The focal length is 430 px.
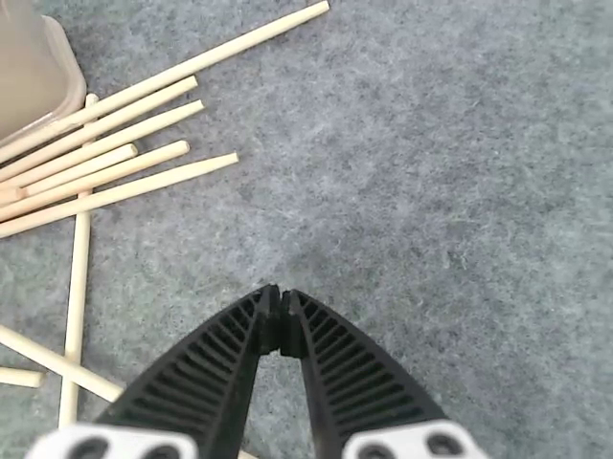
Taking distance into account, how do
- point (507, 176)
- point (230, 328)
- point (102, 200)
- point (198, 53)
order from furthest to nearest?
point (198, 53) → point (102, 200) → point (507, 176) → point (230, 328)

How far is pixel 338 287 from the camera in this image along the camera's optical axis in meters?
0.159

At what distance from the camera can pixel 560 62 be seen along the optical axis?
0.563 ft

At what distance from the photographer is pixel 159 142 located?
0.191 metres

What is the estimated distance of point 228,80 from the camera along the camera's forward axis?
0.640 feet

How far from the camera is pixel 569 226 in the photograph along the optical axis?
15.2 centimetres

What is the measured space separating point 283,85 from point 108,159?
81 mm

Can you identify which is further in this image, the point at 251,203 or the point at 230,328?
the point at 251,203

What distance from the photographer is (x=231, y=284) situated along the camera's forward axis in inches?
6.56

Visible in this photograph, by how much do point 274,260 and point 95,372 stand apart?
0.080 m

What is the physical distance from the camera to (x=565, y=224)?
0.153 metres

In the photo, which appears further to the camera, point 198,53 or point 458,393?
point 198,53

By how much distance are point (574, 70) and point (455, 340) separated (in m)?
0.116

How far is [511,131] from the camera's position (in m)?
0.166

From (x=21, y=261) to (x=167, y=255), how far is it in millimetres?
67

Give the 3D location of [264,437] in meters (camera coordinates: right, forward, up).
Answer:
(-0.017, 0.148, -0.071)

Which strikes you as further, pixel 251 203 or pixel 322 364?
pixel 251 203

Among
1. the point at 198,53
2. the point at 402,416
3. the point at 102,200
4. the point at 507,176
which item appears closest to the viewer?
the point at 402,416

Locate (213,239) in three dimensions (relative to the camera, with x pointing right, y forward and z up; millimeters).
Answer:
(-41, 173, -4)

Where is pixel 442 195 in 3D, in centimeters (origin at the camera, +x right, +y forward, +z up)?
(4.8, 16.3, 1.3)

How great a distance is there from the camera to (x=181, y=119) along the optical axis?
0.191 metres

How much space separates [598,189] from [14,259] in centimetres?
23.4
